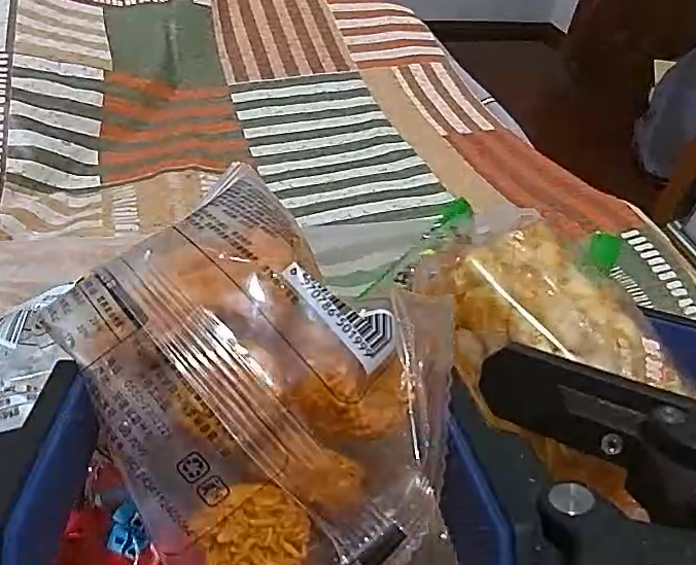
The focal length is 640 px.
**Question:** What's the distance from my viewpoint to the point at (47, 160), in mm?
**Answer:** About 404 millimeters

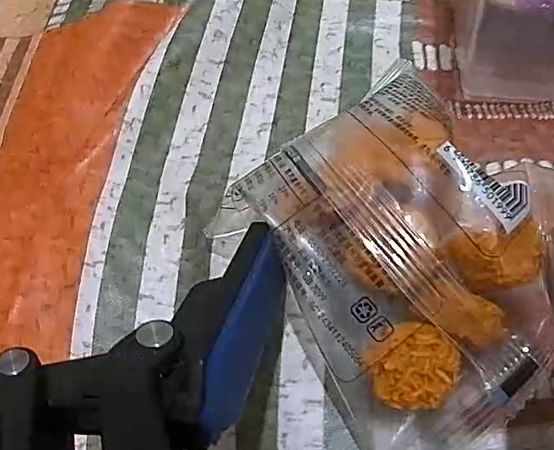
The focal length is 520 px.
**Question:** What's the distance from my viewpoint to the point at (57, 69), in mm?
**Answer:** About 236 millimeters

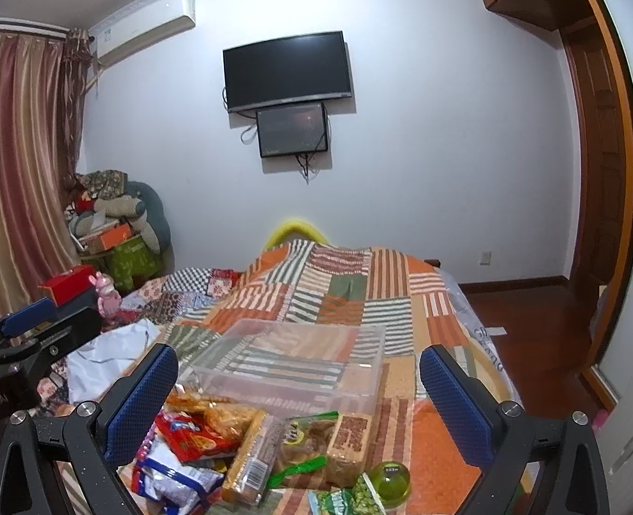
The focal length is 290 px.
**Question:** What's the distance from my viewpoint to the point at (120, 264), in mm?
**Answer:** About 1415 millimeters

